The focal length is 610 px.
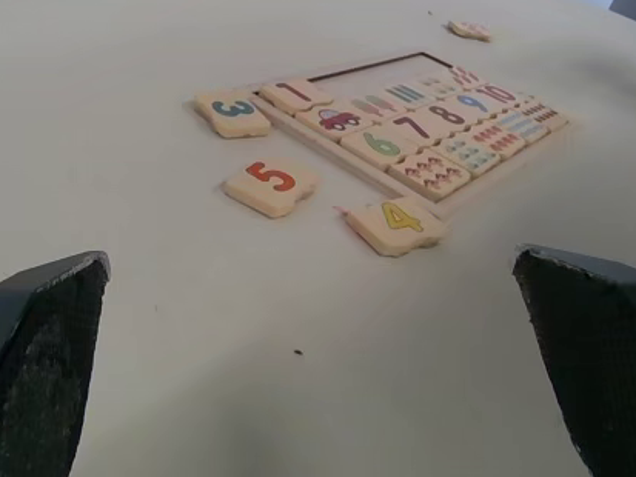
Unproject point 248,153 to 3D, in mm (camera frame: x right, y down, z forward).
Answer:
(-31, -37, 263)

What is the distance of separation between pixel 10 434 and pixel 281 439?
0.099 meters

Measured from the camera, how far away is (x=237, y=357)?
0.560 ft

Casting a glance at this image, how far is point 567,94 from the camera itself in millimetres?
452

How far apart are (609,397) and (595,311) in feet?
0.036

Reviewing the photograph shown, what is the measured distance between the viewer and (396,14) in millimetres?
511

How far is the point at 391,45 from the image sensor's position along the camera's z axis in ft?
1.436

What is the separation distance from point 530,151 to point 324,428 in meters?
0.239

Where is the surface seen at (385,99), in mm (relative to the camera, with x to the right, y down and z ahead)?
(37, -79, 344)

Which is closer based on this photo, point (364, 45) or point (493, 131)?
point (493, 131)

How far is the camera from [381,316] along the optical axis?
0.203m

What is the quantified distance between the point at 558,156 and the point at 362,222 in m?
0.169

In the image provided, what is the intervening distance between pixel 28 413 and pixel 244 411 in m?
0.095

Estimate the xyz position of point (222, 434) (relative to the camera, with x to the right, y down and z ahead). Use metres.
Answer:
(-0.024, 0.048, 0.150)

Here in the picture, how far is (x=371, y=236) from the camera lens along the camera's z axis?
23.3 cm

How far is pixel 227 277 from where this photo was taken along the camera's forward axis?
195 millimetres

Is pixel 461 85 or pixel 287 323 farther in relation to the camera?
pixel 461 85

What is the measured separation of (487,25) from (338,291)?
440 mm

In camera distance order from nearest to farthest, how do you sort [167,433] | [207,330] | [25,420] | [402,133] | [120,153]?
[25,420], [167,433], [207,330], [120,153], [402,133]

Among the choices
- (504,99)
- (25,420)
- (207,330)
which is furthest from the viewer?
(504,99)

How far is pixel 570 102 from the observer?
440mm

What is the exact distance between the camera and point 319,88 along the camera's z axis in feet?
1.102

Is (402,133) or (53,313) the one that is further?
(402,133)
